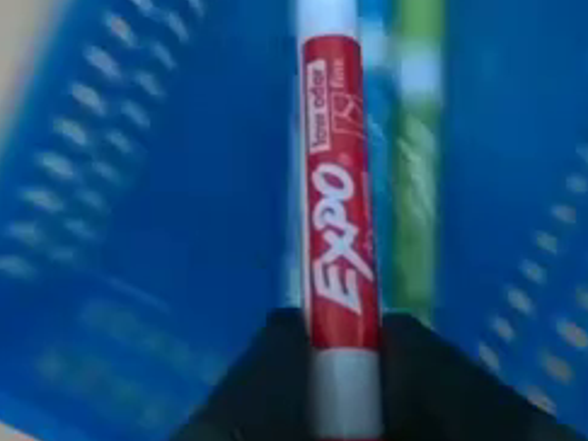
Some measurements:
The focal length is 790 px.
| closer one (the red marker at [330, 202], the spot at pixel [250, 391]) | The spot at pixel [250, 391]. |
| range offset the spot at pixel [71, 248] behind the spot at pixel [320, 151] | 55 millimetres. |
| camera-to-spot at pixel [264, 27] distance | 181 millimetres. |
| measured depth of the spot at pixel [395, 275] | 178 millimetres. |
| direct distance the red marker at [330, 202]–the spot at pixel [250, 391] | 33 millimetres. |
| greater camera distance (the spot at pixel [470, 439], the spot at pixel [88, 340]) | The spot at pixel [88, 340]. |
